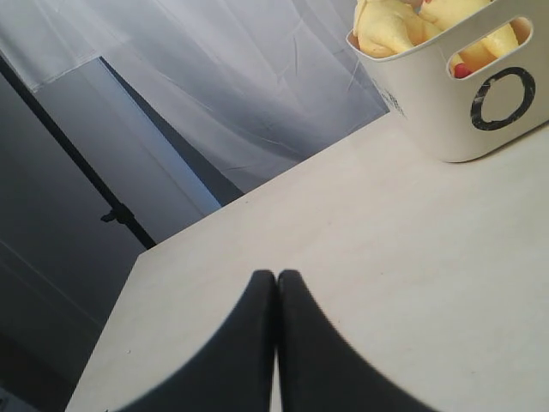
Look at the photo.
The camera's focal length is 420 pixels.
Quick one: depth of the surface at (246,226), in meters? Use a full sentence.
The estimated depth of the surface at (246,226) from the camera is 0.631 meters.
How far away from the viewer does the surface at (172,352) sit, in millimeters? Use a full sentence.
The z-distance from the camera to the surface at (172,352) is 486 millimeters.
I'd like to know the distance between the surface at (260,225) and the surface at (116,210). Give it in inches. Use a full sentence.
As the crow flies, the surface at (260,225) to the surface at (116,210) is 15.0 inches.
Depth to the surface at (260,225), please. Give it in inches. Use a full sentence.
The surface at (260,225) is at a depth of 24.0 inches.
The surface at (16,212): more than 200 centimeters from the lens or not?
No.
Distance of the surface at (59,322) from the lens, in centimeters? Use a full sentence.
The z-distance from the camera to the surface at (59,322) is 132.8 centimeters.
